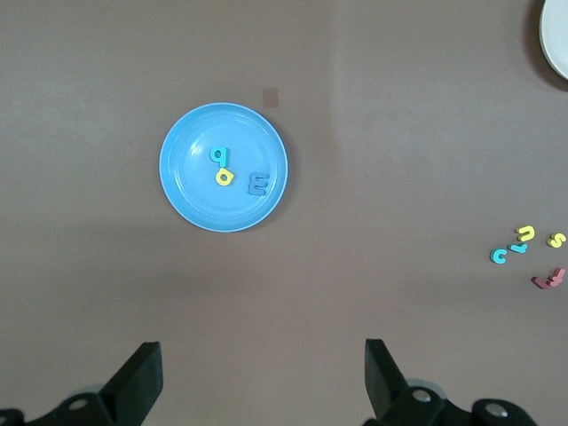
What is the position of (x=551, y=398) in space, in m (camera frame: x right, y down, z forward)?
(0.475, 0.327, 0.614)

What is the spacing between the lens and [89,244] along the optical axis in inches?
22.52

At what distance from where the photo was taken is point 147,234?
1.870 ft

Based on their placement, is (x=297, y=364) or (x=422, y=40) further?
(x=297, y=364)

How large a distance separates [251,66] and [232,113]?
80mm

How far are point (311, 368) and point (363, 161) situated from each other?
370 mm

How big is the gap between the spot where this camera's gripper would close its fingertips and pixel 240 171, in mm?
413

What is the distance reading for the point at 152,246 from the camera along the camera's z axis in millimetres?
573

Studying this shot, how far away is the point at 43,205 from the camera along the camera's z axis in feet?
1.845

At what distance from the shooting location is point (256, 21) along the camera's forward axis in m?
0.522

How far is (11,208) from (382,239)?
614 mm

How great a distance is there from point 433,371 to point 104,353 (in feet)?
1.913

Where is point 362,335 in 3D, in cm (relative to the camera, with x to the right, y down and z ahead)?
(13.2, 20.5, 59.6)

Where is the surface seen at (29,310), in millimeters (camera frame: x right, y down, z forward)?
(-444, 161, 588)

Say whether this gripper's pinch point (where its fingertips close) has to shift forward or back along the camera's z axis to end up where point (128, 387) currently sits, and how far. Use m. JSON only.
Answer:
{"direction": "back", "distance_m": 0.046}

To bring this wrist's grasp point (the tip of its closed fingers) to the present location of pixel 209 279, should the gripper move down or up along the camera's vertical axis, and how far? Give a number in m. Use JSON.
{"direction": "down", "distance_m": 0.043}

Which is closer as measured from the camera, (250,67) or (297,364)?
(250,67)

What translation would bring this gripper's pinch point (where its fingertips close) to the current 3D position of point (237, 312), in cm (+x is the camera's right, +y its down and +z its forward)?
(-7.4, 10.3, 42.6)

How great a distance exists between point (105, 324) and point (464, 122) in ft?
2.262

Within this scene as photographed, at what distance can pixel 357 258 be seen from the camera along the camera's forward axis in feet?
1.892

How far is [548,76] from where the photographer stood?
53.7cm

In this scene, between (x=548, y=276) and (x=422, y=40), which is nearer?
(x=422, y=40)

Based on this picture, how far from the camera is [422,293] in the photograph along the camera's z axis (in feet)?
1.922

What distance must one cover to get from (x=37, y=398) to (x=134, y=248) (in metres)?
0.335

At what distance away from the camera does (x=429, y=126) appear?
54.6 centimetres
